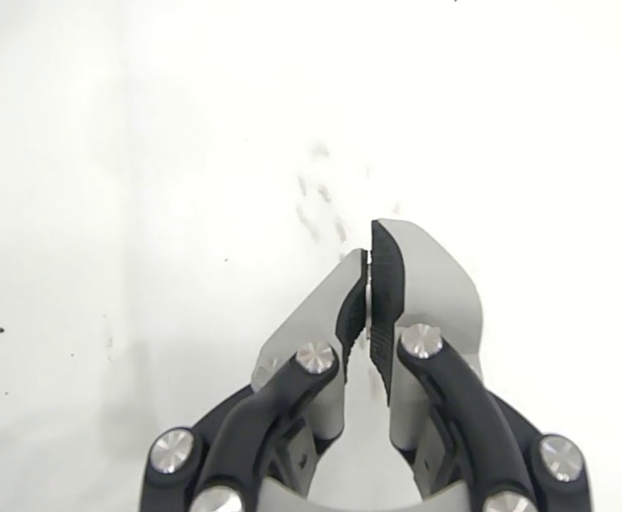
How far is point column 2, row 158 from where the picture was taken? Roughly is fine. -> About 173 mm.
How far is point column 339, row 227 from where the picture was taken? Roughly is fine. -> About 168 mm.
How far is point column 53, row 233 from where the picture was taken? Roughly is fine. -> About 166 mm.
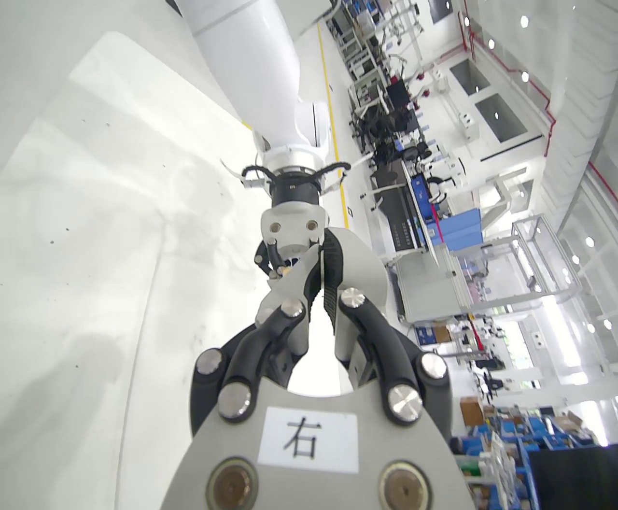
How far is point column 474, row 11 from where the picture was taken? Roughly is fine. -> About 4566 mm.
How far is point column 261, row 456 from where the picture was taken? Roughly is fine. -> About 52 mm.
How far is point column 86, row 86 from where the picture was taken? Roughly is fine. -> About 293 mm.
